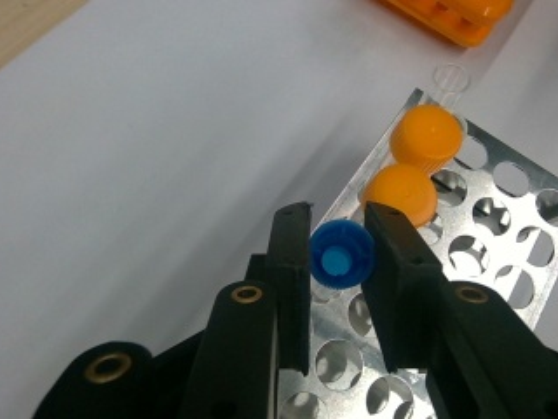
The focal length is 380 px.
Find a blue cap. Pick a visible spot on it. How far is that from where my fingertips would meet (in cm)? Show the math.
Where the fingertips would meet: at (334, 234), depth ≈ 11.4 cm
Blue cap: at (340, 241), depth ≈ 8.9 cm
Ahead = object depth − fingertip depth = 8.9 − 11.4 = -2.5 cm
Right of the fingertips ≈ 0.0 cm
Down from the fingertips ≈ 0.0 cm
Distance = √(ahead² + right² + down²) = √((-2.5)² + 0.0² + 0.0²) = 2.5 cm
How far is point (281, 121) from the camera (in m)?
0.261
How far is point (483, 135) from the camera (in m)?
0.187
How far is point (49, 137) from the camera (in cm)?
24.0
